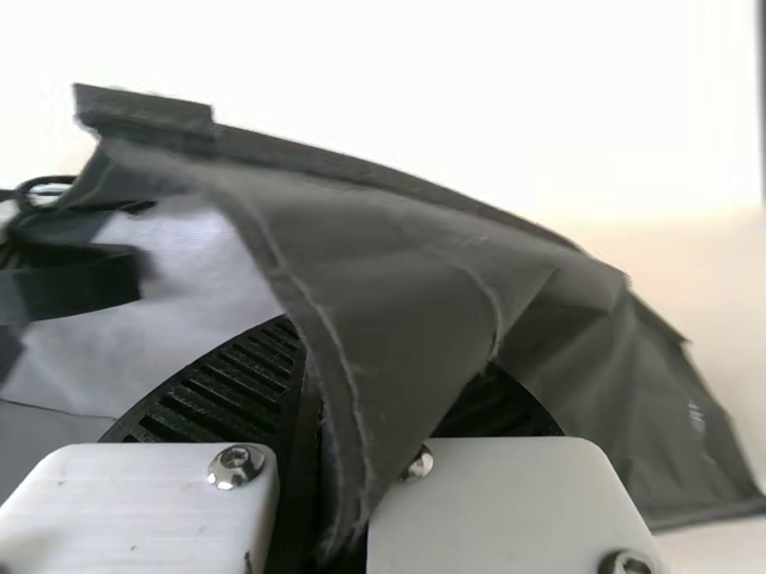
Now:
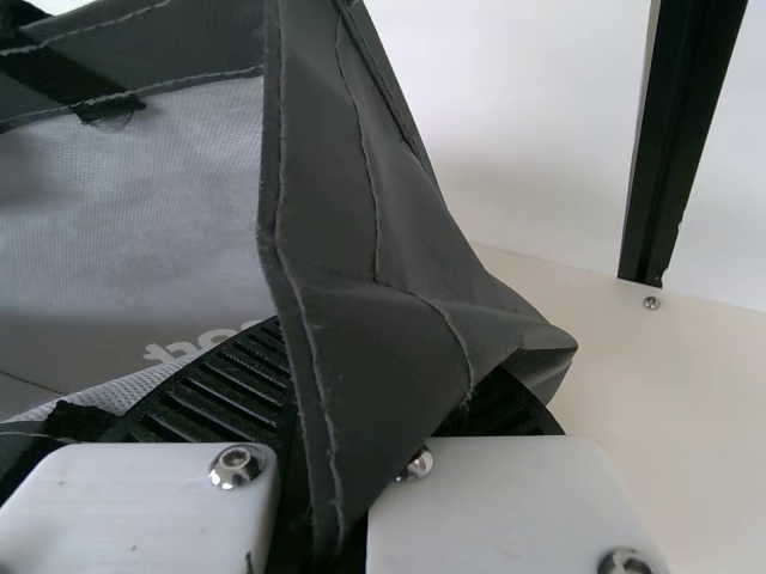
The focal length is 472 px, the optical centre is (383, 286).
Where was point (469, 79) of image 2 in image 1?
[589, 59]
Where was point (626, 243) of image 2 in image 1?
out of view
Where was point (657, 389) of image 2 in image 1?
out of view
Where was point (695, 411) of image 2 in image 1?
out of view
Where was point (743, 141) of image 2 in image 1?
out of view
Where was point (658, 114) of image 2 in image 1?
out of view
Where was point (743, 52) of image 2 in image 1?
out of view
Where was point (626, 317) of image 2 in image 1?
out of view
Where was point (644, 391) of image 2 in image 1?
out of view
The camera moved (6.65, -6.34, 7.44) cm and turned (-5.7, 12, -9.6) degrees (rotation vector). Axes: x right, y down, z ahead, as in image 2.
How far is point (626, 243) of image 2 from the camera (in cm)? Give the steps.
Same point in image 1: out of view, so can't triangulate
Depth by eye ~ 41.8 cm
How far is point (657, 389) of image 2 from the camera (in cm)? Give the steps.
Same point in image 1: out of view, so can't triangulate
Depth by eye ~ 39.7 cm
